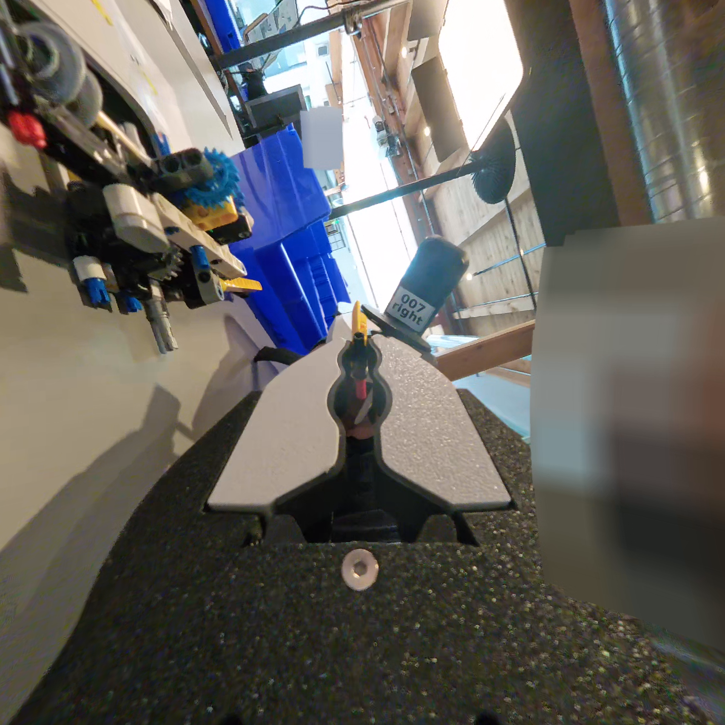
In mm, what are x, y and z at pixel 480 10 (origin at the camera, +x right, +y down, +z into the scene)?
(220, -659, 569)

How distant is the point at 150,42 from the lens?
267 millimetres

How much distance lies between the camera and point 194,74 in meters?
0.41

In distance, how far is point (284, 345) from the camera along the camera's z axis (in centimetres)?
37.4

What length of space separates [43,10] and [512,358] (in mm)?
2072

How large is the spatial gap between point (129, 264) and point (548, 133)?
2639 millimetres

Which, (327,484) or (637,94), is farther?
(637,94)

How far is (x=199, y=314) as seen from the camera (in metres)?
0.19

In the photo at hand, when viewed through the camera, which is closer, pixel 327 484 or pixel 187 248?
pixel 327 484

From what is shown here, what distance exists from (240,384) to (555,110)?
8.822ft

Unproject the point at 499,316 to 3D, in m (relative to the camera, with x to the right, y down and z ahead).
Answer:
(2.193, -0.737, 4.886)

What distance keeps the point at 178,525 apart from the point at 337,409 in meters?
0.05

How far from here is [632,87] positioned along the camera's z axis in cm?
151.0

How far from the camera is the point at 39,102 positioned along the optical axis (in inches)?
2.42

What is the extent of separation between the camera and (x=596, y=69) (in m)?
1.87

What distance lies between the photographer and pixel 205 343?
0.604 feet

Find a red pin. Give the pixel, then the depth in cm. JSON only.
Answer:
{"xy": [360, 388], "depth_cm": 14.6}

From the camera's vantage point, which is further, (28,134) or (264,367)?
(264,367)
